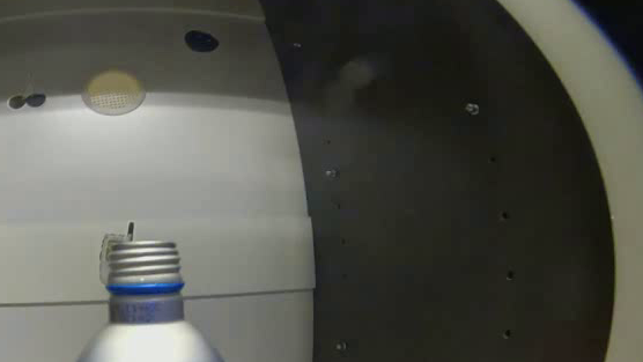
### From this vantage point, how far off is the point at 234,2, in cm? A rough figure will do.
41 cm

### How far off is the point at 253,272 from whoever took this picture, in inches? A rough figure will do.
11 in

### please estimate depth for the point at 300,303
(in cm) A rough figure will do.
29 cm

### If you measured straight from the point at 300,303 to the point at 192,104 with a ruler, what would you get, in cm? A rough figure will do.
21 cm

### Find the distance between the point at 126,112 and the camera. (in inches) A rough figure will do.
11 in

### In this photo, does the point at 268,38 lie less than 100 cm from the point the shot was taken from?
yes

